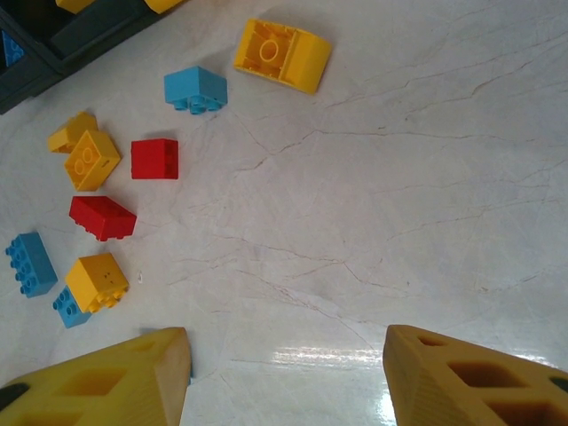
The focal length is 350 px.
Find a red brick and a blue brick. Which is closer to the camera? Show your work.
Red brick: at (154, 160), depth: about 27.5 cm
Blue brick: at (195, 90), depth: about 23.1 cm
Depths: 23.1 < 27.5
Closer to the camera: blue brick
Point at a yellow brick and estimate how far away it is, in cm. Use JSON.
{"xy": [283, 55], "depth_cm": 21.5}
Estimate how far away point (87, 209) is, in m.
0.293
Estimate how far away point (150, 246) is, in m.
0.304
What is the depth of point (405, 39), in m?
0.197
